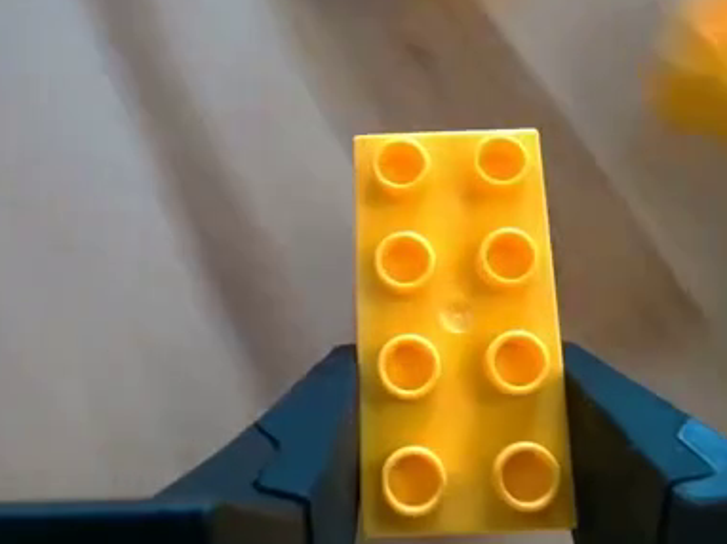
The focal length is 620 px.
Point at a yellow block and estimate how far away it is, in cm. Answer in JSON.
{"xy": [465, 425], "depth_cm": 8.7}
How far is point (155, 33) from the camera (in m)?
0.167
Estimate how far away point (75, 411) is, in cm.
14.3
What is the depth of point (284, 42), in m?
0.158
